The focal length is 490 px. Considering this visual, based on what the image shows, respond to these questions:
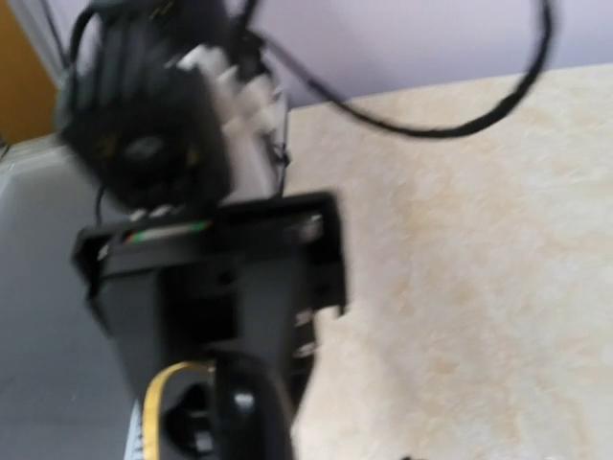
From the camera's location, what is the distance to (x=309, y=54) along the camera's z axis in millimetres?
642

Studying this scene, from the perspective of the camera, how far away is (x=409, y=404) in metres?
0.364

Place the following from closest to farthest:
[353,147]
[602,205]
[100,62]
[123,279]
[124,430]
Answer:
[100,62] → [123,279] → [124,430] → [602,205] → [353,147]

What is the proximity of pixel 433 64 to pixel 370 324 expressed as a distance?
0.409 meters

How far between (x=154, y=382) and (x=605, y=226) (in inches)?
17.47

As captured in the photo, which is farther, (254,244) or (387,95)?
(387,95)

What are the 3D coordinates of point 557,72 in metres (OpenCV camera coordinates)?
(0.338, -0.209, 0.585)

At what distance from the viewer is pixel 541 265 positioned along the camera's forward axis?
41.3 centimetres

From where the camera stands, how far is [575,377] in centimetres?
34.3

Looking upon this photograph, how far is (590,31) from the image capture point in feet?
1.957

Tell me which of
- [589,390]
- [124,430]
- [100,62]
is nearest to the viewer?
[100,62]

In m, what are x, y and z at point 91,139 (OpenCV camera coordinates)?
(-0.048, -0.021, 0.105)

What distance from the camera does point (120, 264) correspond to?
159mm

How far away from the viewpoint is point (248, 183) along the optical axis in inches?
7.34

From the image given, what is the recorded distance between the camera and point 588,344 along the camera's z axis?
35.6 cm

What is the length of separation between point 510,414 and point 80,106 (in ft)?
1.172

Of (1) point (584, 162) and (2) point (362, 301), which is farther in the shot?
(1) point (584, 162)

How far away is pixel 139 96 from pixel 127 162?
24 mm

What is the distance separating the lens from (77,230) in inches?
23.34

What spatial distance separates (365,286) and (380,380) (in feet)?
0.309

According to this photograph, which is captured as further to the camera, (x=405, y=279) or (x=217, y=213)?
(x=405, y=279)

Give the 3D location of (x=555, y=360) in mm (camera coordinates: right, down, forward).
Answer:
(201, 104, 356)
